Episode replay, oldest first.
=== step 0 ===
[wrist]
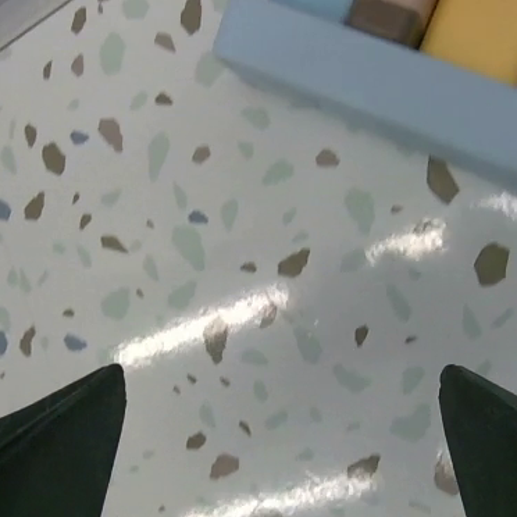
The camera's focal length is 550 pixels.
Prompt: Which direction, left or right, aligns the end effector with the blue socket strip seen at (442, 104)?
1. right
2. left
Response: 1. right

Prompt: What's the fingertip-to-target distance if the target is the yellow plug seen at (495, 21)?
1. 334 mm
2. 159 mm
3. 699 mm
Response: 2. 159 mm

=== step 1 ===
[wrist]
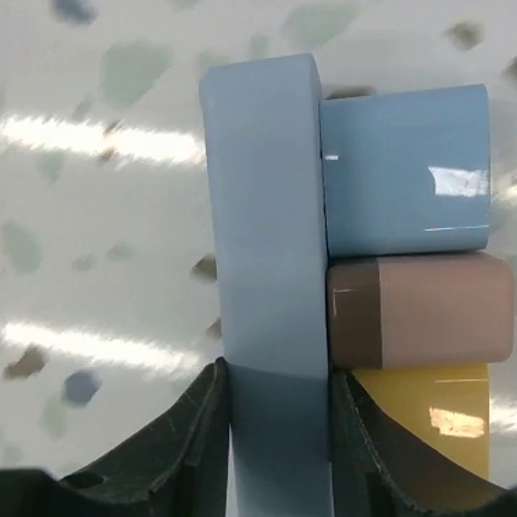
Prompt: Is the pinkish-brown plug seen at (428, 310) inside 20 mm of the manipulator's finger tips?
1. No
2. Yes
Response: 1. No

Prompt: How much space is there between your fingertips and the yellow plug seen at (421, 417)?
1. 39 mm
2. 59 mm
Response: 1. 39 mm

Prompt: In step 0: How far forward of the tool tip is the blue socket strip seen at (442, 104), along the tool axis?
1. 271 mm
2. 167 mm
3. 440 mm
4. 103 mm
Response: 4. 103 mm

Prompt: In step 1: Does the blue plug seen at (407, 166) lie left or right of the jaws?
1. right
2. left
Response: 1. right

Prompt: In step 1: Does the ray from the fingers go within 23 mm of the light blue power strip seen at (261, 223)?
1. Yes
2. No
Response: 2. No

